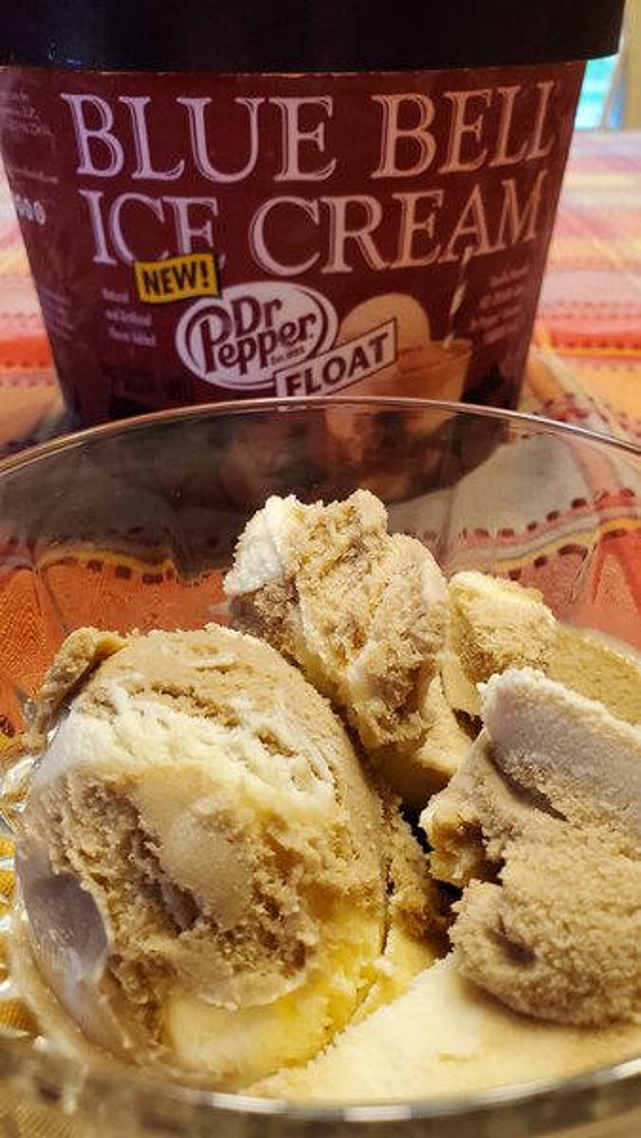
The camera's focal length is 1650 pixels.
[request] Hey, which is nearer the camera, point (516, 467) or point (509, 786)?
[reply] Point (509, 786)
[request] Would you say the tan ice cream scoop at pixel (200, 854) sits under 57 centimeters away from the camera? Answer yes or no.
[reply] Yes
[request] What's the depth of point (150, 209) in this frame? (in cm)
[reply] 35.7 centimeters
